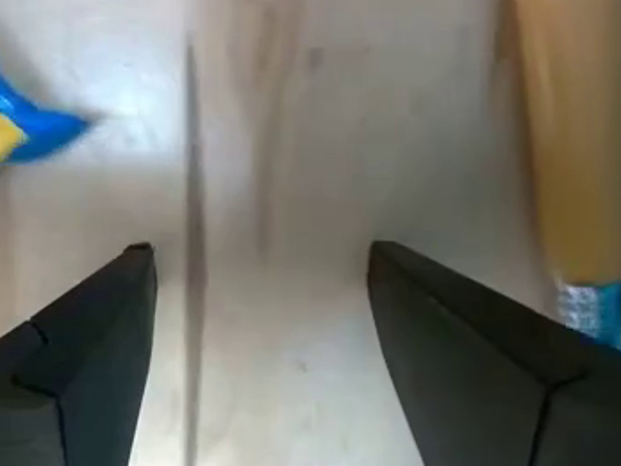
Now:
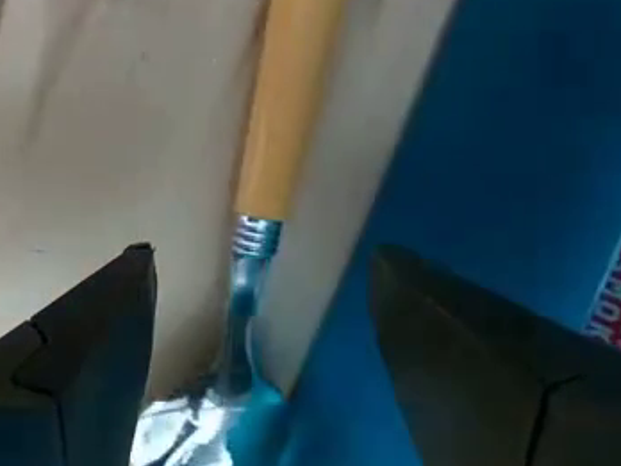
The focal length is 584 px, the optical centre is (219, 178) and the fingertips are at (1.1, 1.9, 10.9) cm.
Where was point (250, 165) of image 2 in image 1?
[554, 215]
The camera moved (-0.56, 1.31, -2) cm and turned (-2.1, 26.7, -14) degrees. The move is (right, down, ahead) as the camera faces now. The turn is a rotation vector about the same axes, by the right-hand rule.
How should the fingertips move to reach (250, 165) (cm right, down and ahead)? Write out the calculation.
Match in image 1: (554, 215)
Lens distortion: small
With the camera's turn undone = (554, 215) rotated by (2.1, -26.7, 14) degrees = (240, 229)
Disparity in y = 229 - 165 = 64 px
Pixels from centre = 229 - 178 = 51 px
Depth = (focal length × move down - pixels from centre × move ahead) / disparity = (584 × 1.31 - 51 × (-2)) / 64 = (765.04 - (-102)) / 64 = 867.04 / 64 = 13.5 cm
Right of the camera = (x - centre x) × depth / focal length = (250 - 219) × 13.5 / 584 = 0.7 cm
Down from the camera = (y - centre y) × depth / focal length = (165 - 178) × 13.5 / 584 = -0.3 cm
From the fingertips = (right, down, depth) - fingertips = (0.7, -0.3, 13.5) - (1.1, 1.9, 10.9) = (-0.4, -2.2, 2.6) cm
Between the fingers? no
